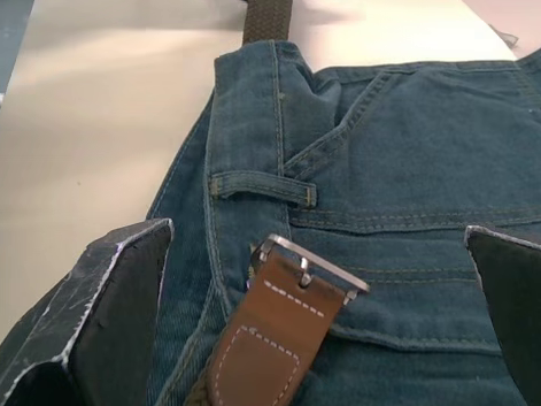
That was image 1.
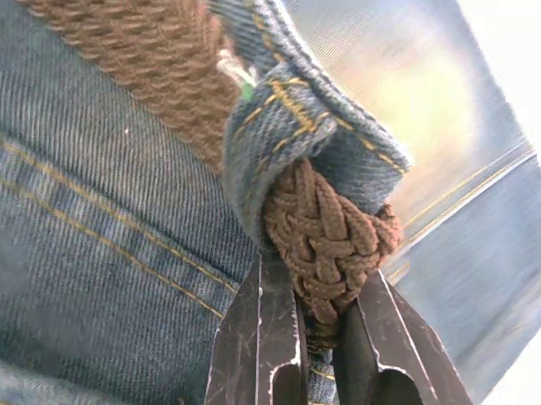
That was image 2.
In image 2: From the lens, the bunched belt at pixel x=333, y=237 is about 68 millimeters away.
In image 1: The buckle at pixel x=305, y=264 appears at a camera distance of 157 millimeters.
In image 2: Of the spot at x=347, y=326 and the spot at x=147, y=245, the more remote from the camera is the spot at x=147, y=245.
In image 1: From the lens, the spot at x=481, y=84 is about 314 millimeters away.
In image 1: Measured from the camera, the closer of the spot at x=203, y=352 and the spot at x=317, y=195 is the spot at x=203, y=352.
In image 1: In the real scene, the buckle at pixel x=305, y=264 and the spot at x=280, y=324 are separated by 22 millimeters, point to point.
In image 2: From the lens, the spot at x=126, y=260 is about 98 millimeters away.
